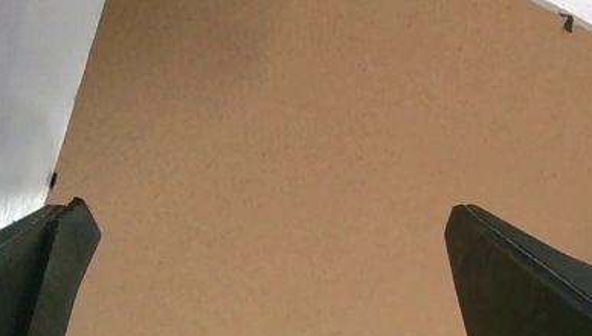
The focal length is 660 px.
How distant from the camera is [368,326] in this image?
0.927 ft

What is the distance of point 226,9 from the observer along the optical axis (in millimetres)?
176

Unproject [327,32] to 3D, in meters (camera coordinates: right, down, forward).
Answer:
(0.009, -0.042, 0.200)

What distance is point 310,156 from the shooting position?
0.718 ft

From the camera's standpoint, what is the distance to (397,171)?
250 mm

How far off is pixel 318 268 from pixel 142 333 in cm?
7.0

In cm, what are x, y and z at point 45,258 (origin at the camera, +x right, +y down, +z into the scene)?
(-4.8, 1.7, 12.4)

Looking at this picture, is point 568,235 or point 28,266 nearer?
point 28,266

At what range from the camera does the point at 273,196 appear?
217mm

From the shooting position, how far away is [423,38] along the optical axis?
226mm

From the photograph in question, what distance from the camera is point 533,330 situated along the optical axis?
104mm

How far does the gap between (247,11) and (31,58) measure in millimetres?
60

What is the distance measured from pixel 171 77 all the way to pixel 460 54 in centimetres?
11.6

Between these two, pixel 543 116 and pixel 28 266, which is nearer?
pixel 28 266

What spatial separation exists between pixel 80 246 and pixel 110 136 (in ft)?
0.11

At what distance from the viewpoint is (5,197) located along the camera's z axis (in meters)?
0.16

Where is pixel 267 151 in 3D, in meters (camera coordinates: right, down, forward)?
(-0.009, -0.005, 0.207)

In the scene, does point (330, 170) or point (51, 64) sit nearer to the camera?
point (51, 64)

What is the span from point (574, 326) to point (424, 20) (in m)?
0.15

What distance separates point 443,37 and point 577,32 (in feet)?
0.28

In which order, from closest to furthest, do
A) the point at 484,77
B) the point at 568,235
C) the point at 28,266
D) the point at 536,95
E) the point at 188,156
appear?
the point at 28,266, the point at 188,156, the point at 484,77, the point at 536,95, the point at 568,235

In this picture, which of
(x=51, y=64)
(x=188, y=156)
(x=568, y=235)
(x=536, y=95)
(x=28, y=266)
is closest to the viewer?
(x=28, y=266)

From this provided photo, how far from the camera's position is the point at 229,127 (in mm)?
194
